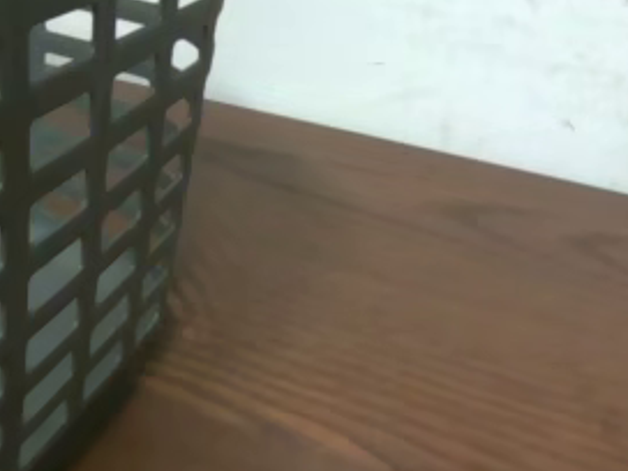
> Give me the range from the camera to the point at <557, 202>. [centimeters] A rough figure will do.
That's 57 centimeters.
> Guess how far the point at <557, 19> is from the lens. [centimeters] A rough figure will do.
That's 56 centimeters.
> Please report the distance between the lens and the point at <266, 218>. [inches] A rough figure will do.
About 19 inches.
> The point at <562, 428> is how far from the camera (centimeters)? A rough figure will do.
Roughly 36 centimeters.
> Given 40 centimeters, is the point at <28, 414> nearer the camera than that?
yes
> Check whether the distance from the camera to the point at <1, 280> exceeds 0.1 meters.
yes
